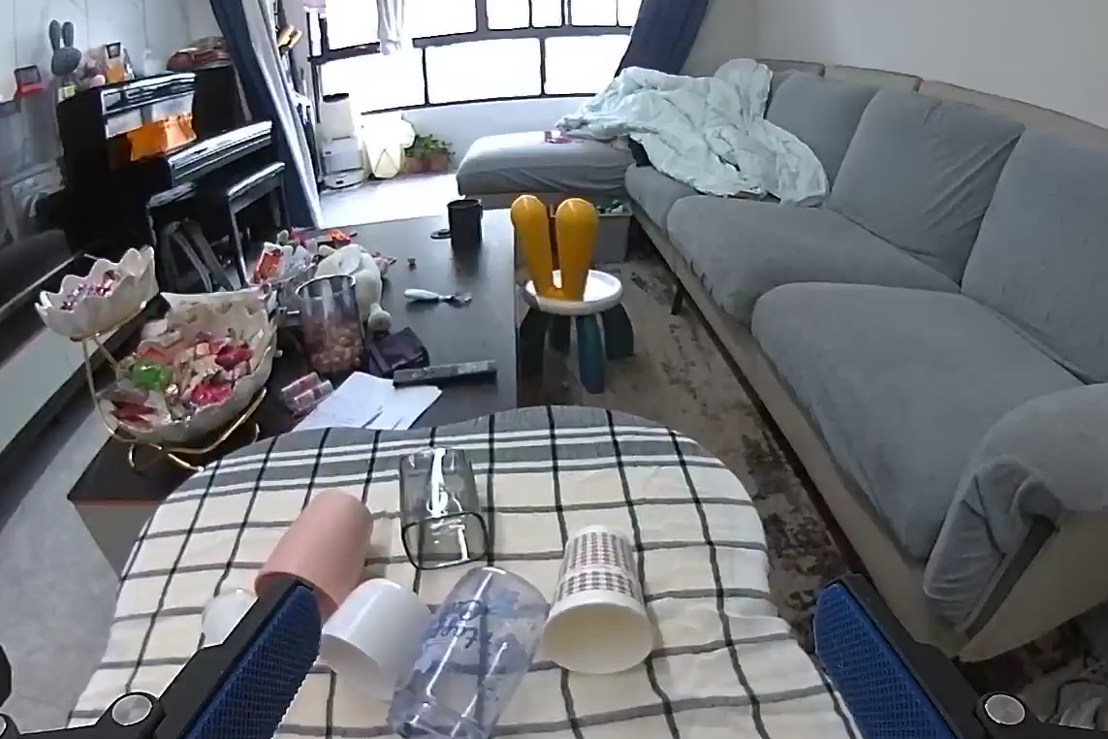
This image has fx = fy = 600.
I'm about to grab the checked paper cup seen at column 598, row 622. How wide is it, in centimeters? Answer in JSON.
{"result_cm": 6.0}

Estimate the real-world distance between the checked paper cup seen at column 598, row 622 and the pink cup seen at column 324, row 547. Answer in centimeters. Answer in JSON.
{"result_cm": 20.5}

